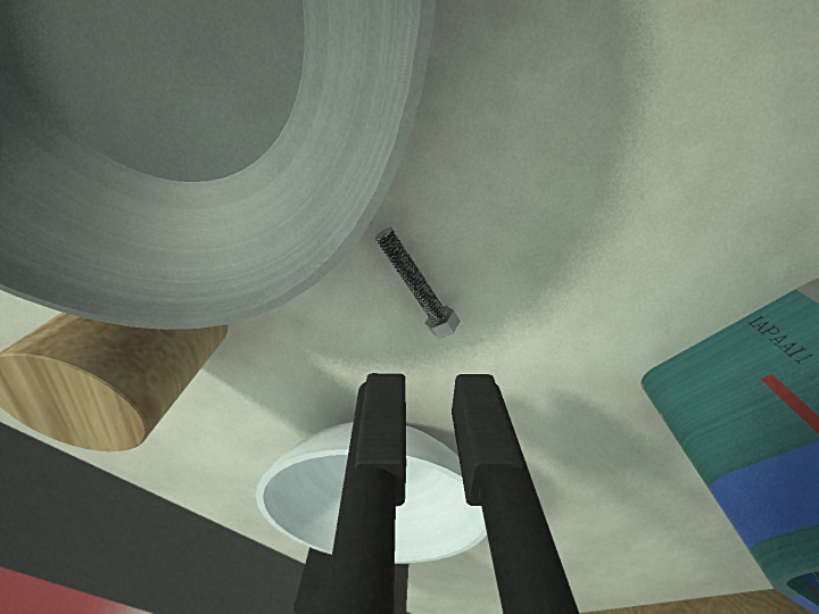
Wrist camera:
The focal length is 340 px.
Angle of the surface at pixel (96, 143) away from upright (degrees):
89
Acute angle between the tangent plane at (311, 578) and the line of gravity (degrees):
0
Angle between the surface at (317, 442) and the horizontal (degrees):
66
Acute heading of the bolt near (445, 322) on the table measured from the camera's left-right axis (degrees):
59
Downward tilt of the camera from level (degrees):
55
